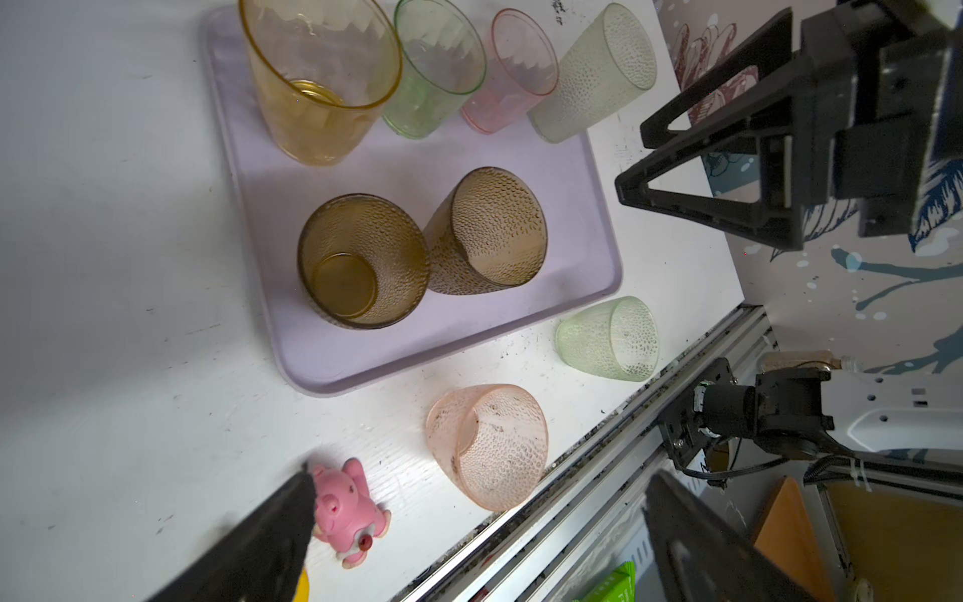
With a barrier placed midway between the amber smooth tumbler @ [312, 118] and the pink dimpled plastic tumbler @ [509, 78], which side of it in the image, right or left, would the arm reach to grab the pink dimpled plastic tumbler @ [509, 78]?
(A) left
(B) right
(B) right
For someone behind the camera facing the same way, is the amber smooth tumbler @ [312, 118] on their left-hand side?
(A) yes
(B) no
(A) yes
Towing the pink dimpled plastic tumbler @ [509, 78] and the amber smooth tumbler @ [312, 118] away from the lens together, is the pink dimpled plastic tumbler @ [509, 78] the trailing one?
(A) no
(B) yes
(A) no
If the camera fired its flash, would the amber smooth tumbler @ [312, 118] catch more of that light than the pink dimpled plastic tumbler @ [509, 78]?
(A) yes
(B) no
(A) yes
